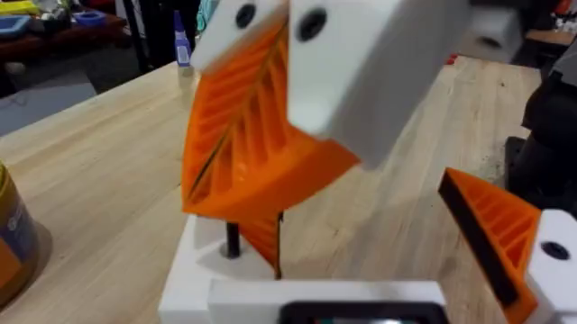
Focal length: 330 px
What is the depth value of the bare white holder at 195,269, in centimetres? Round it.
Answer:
11
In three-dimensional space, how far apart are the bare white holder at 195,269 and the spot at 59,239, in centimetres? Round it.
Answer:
33
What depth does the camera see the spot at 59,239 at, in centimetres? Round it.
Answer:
36
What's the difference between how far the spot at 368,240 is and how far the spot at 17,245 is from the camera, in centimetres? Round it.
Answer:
8
